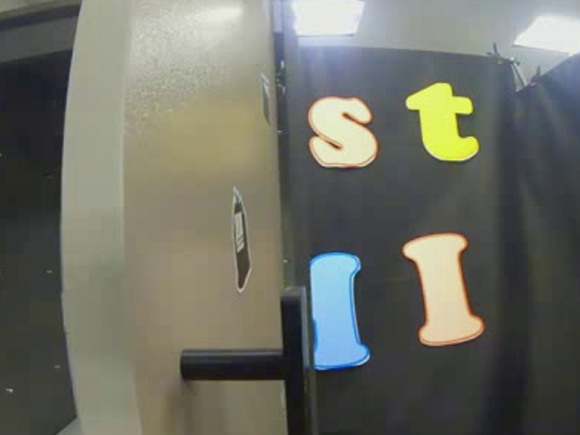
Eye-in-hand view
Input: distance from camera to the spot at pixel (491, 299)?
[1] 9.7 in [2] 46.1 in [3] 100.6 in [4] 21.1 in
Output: 2
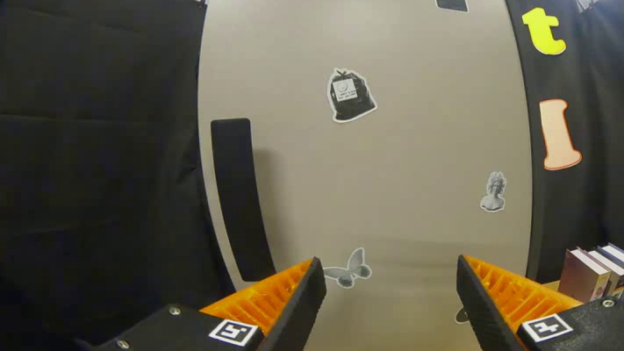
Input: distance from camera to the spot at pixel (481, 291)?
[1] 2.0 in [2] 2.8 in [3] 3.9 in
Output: 3
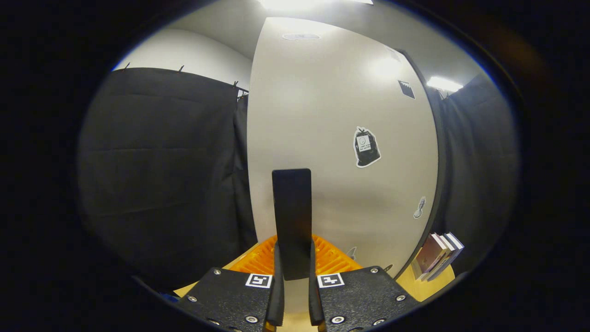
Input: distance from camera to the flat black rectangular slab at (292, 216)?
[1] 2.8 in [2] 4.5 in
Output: 2
